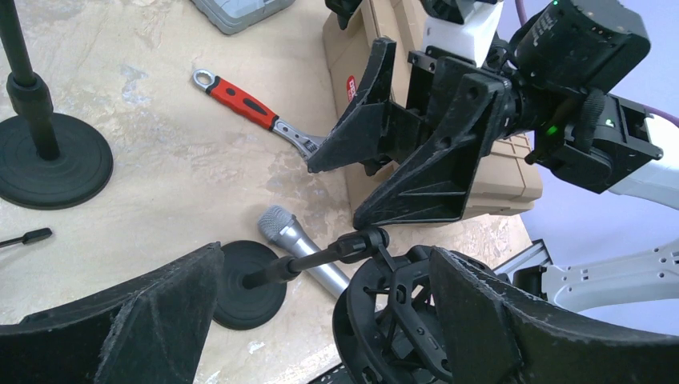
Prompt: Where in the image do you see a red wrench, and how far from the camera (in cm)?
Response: (248,104), 51.2 cm

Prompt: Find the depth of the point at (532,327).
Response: 6.8 cm.

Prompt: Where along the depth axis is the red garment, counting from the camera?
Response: This photo doesn't show any red garment.

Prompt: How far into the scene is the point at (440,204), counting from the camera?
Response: 24.0 cm.

